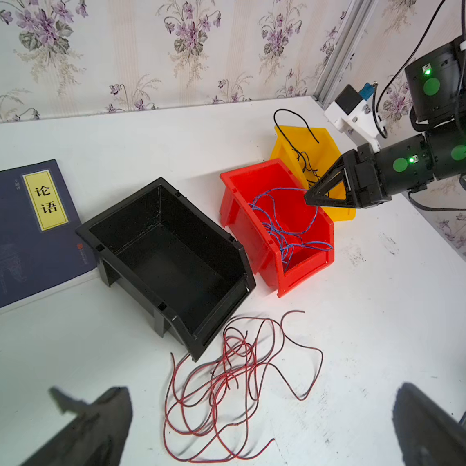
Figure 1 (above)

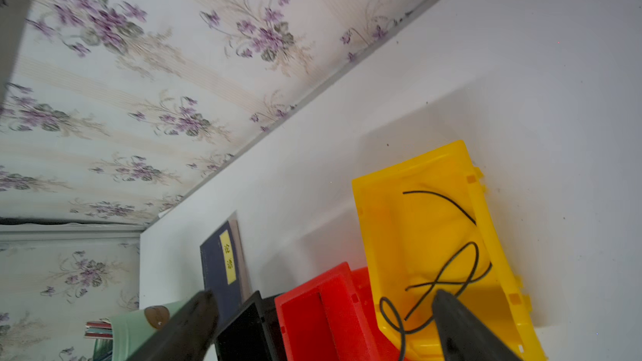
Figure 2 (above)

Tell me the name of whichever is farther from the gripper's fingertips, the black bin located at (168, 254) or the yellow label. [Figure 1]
The yellow label.
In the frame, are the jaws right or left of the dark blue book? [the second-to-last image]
Right.
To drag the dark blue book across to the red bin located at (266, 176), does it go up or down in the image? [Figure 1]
Up.
